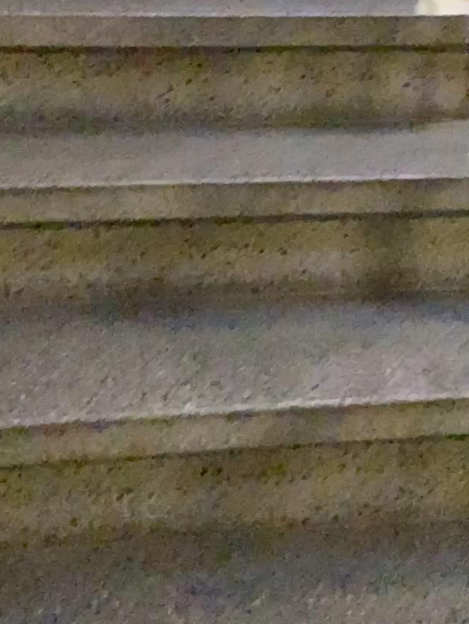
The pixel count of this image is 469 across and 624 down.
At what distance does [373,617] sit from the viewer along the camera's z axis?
4.07 ft

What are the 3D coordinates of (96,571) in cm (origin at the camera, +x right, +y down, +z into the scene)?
(-14, 26, 129)

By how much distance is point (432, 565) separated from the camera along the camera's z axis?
4.36 ft

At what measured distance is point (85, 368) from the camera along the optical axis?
1.37 m

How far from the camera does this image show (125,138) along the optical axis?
164 cm

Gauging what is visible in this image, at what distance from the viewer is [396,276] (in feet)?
5.39

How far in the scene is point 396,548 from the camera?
1356 mm

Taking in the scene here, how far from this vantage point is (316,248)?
1609mm

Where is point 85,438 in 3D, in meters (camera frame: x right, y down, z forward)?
(-0.15, 0.13, 1.30)

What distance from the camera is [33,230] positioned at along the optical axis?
5.10 ft

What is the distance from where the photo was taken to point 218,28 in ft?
5.78
